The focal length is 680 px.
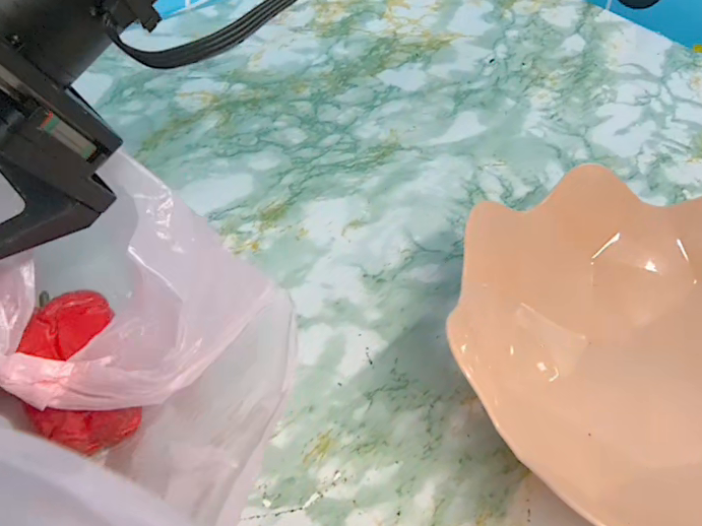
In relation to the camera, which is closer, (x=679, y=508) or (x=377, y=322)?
(x=679, y=508)

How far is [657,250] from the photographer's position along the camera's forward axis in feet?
1.446

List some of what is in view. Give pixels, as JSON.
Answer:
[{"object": "red fruit", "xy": [73, 319]}]

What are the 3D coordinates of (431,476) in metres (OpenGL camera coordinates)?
(0.043, -0.102, -0.365)

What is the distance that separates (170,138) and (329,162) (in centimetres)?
13.0

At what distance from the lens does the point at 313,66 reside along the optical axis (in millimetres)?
639

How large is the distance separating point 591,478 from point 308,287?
197mm

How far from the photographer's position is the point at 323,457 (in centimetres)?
36.8

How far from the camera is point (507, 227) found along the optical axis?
0.416m

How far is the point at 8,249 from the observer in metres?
0.254

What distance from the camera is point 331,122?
57.7 cm

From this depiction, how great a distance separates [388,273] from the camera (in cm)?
46.0

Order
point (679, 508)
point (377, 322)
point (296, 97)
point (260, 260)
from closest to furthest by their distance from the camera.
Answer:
point (679, 508) → point (377, 322) → point (260, 260) → point (296, 97)

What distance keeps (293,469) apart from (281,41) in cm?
43.4

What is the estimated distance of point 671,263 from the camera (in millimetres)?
439

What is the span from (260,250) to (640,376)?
0.250m

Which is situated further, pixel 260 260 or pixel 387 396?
pixel 260 260

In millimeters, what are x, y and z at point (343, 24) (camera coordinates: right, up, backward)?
(-6, 236, -699)
